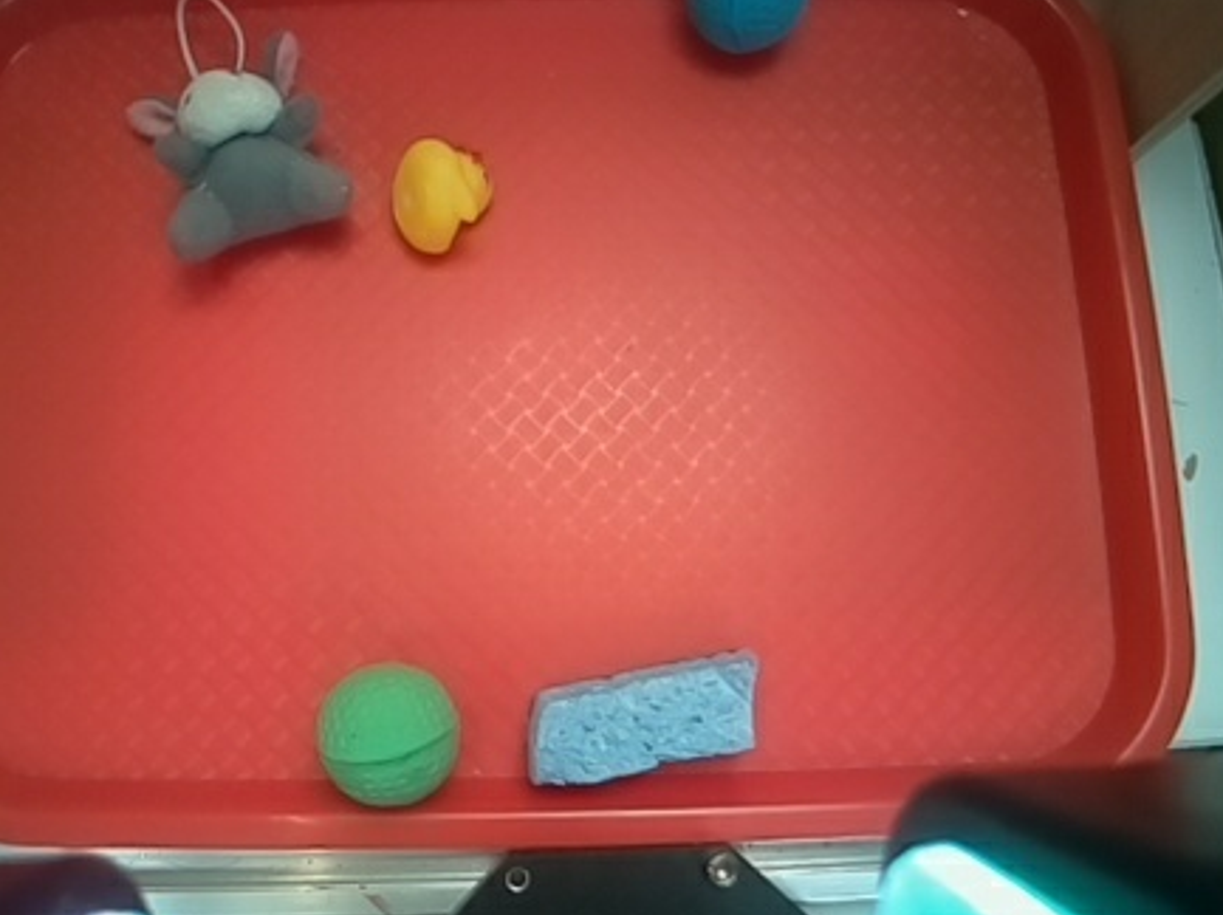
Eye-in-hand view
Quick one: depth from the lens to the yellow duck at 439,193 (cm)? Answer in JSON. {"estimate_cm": 28.8}
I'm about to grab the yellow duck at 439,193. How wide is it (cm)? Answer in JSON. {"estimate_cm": 3.4}
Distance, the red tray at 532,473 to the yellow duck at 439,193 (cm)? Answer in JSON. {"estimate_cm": 9.2}
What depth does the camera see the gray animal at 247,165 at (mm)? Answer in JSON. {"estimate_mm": 274}
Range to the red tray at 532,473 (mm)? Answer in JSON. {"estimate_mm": 301}
